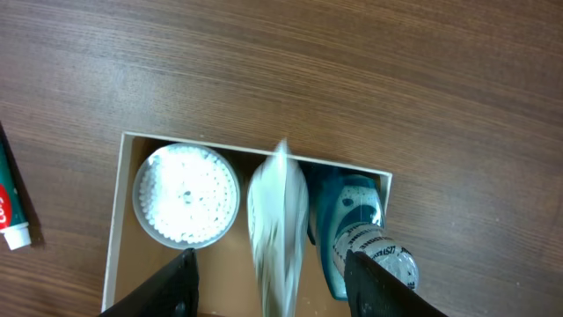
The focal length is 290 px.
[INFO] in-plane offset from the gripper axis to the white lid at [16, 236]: Left by 25.9 cm, down by 11.4 cm
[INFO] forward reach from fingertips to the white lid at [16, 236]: 14.7 cm
